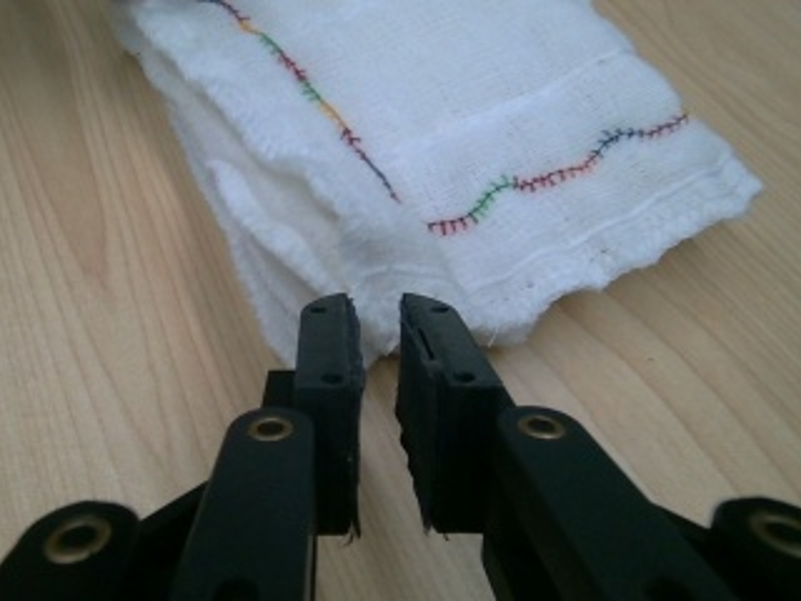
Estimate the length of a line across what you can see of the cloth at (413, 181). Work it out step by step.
Physical size ≈ 14.7 cm
Endpoints: (198, 181), (757, 181)
Size in pixels = 757 − 198 = 559 px
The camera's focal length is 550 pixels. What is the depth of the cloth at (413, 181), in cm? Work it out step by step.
Distance = focal length × physical size / size in pixels = 550 × 14.7 / 559 = 14.5 cm
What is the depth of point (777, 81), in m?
0.20
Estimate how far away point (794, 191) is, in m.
0.17
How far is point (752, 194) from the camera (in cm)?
13.8
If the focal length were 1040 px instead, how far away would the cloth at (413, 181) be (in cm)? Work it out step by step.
Distance = focal length × physical size / size in pixels = 1040 × 14.7 / 559 = 27.3 cm
